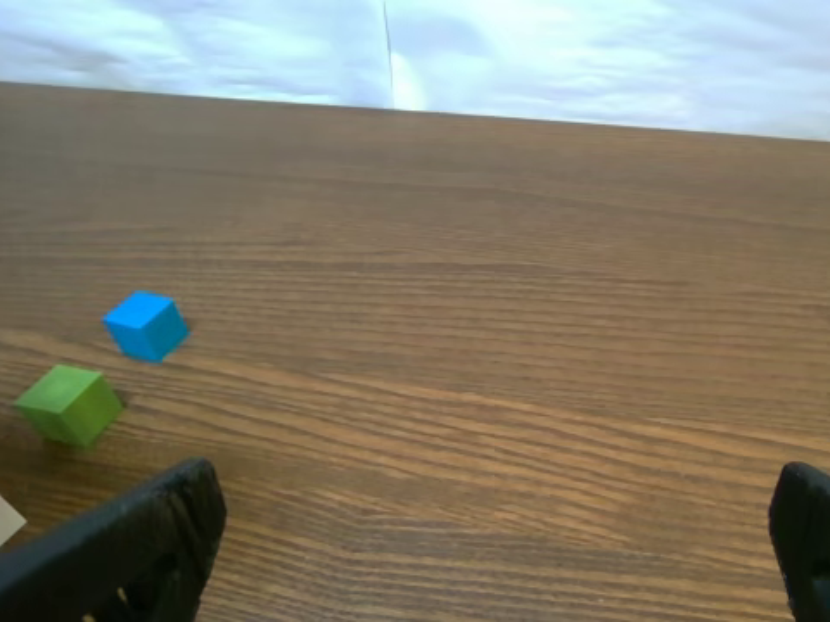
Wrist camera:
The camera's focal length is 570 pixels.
<question>If you stood behind the camera looking the way it points, which hand would be on the side of the green cube at pixel <70, 405>: right or left?</question>
<answer>Left</answer>
<question>To put the green cube at pixel <70, 405> at the image centre by sliding the object itself, should it move left or right?</question>
<answer>Right</answer>
<question>Poking the blue cube at pixel <146, 327> so it moves away from the image's vertical centre line: left or right side?</question>
<answer>Right</answer>
